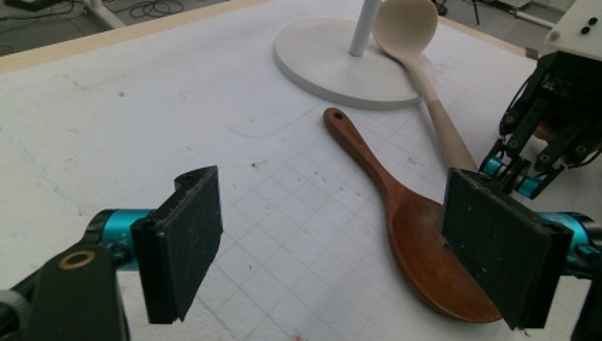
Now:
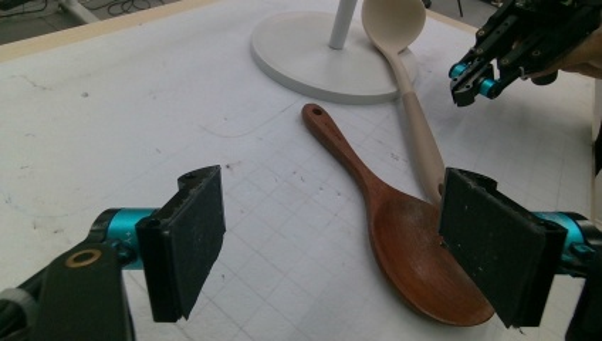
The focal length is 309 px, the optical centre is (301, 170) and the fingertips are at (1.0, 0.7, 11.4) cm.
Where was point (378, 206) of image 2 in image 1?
[396, 207]
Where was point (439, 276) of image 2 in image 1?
[454, 275]
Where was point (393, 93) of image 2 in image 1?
[413, 99]
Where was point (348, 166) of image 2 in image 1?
[368, 169]
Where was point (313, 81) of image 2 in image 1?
[333, 86]
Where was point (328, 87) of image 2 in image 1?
[348, 92]
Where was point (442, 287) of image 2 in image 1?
[457, 286]
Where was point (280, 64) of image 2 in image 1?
[302, 69]
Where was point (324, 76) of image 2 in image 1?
[344, 81]
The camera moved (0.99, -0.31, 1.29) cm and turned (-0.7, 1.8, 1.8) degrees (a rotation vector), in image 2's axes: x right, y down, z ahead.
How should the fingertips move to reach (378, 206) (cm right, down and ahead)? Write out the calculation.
In image 1: (396, 207)
Lens distortion: small
Without the rotation = (396, 207) rotated by (0.7, -1.8, -1.8) degrees = (386, 200)
Parallax in x = 386 - 378 = 8 px, too small to triangulate
Estimated depth ≈ 21.8 cm
Right of the camera = (x - centre x) × depth / focal length = (378 - 301) × 21.8 / 309 = 5.4 cm
Down from the camera = (y - centre y) × depth / focal length = (206 - 170) × 21.8 / 309 = 2.5 cm
From the fingertips = (right, down, depth) - fingertips = (5.4, 2.5, 21.8) - (1.0, 0.7, 11.4) = (4.4, 1.8, 10.4) cm
Between the fingers? no
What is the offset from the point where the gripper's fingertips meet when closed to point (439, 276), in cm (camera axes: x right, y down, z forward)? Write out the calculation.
In image 1: (454, 275)
Lens distortion: small
Without the rotation = (454, 275) rotated by (0.7, -1.8, -1.8) degrees = (445, 265)
Parallax in y = 265 - 276 = -11 px
Pixels from centre = 265 - 170 = 95 px
Depth = (focal length × move down - pixels from centre × move ahead) / parallax = (309 × (-0.31) - 95 × 1.29) / (-11) = (-95.79 - 122.55) / (-11) = -218.34 / (-11) = 19.8 cm
Right of the camera = (x - centre x) × depth / focal length = (439 - 301) × 19.8 / 309 = 8.8 cm
Down from the camera = (y - centre y) × depth / focal length = (276 - 170) × 19.8 / 309 = 6.8 cm
From the fingertips = (right, down, depth) - fingertips = (8.8, 6.8, 19.8) - (1.0, 0.7, 11.4) = (7.8, 6.1, 8.4) cm
Between the fingers? no
